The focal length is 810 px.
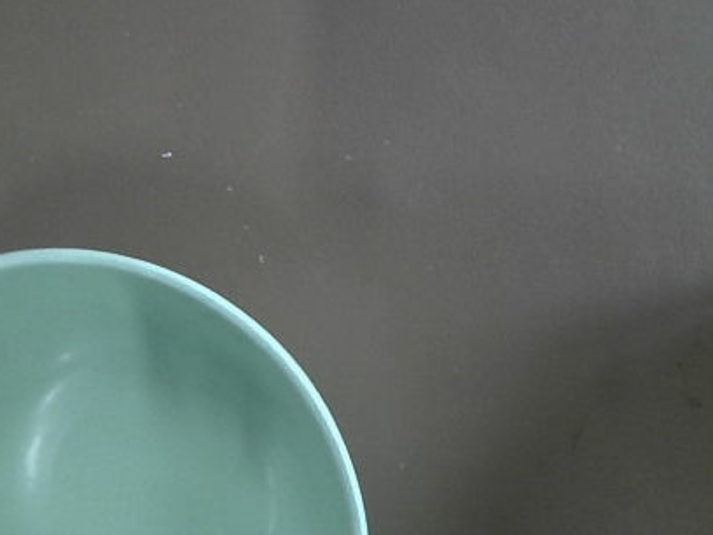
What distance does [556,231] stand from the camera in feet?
0.72

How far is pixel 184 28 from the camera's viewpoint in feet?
0.75

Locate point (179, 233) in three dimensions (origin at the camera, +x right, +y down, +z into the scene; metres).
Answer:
(-0.050, -0.010, 0.230)

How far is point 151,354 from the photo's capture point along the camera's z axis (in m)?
0.22

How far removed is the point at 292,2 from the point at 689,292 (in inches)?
5.31

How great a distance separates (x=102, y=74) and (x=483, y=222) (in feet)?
0.38

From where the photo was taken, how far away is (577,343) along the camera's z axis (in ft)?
0.72

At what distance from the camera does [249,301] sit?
0.750ft

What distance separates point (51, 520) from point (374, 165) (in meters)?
0.13

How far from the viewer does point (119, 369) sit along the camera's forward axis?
0.22 meters

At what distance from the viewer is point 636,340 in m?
0.22

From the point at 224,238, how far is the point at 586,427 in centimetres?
11.3

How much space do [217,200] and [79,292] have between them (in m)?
0.05

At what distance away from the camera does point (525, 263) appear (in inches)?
8.71

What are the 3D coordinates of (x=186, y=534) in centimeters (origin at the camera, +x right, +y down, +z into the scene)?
(-4.7, 7.4, 22.5)

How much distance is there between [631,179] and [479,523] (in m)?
0.10

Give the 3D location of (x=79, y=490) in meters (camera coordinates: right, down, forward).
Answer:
(-0.077, 0.062, 0.227)

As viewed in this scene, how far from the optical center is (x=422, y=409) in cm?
22.4
